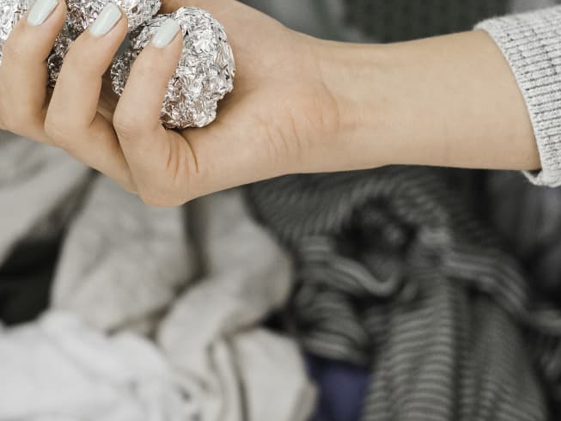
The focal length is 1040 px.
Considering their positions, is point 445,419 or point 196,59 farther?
point 445,419

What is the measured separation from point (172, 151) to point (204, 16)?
0.07 meters

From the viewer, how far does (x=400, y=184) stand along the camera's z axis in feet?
3.63

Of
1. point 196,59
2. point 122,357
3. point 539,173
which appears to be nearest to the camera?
point 196,59

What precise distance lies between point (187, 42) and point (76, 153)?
0.08m

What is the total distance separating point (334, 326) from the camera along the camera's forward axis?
101 cm

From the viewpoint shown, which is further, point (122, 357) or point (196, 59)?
point (122, 357)

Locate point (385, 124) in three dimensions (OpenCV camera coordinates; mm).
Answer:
(59, -49, 596)

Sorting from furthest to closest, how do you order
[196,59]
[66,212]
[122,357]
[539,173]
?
[66,212] > [122,357] > [539,173] > [196,59]

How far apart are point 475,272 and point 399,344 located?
0.12 meters

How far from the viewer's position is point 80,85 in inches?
18.7

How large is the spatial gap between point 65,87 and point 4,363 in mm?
459

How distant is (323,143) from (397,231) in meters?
0.50

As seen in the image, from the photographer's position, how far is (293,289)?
42.0 inches

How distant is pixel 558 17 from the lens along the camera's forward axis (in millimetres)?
598

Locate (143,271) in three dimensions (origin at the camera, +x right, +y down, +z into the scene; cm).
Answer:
(-13, 6, 98)

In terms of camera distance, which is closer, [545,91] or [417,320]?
[545,91]

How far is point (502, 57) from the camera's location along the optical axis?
1.97 feet

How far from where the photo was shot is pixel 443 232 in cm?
106

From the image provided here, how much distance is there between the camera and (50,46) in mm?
472

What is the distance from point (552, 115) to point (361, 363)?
1.52ft

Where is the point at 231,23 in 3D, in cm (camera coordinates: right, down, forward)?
(-3, -11, 62)

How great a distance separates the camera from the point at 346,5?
1175mm
